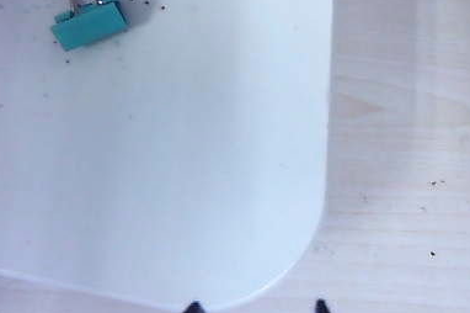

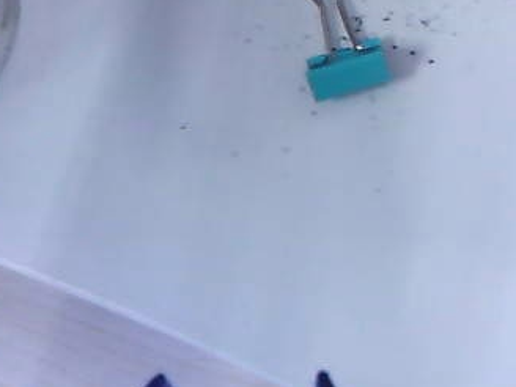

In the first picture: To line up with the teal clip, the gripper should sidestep left.
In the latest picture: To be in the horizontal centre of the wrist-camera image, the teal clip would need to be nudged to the left.
